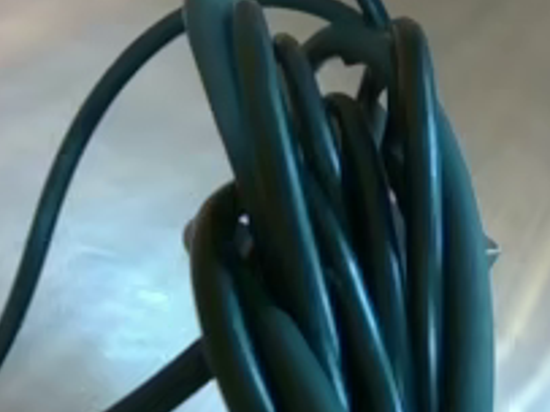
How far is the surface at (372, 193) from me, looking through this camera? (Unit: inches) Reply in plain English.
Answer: The estimated depth of the surface at (372, 193) from the camera is 3.4 inches.
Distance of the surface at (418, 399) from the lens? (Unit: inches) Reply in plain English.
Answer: Measured from the camera, the surface at (418, 399) is 3.0 inches away.
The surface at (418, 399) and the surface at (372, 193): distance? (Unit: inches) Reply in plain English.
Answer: The surface at (372, 193) lies at a distance from the surface at (418, 399) of about 0.8 inches.
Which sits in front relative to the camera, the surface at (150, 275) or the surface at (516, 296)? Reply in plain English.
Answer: Comparing the surface at (150, 275) and the surface at (516, 296), the smaller distance from the camera belongs to the surface at (150, 275).
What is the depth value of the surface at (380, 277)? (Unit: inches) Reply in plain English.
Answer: As far as I can tell, the surface at (380, 277) is 3.2 inches from the camera.
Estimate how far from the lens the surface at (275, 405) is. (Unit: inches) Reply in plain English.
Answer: Measured from the camera, the surface at (275, 405) is 2.9 inches away.
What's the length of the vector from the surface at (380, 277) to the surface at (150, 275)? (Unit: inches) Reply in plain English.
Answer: A string stretched from the surface at (380, 277) to the surface at (150, 275) would measure 9.6 inches.
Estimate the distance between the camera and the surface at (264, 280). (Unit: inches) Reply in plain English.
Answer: The scene depth at the surface at (264, 280) is 3.2 inches.
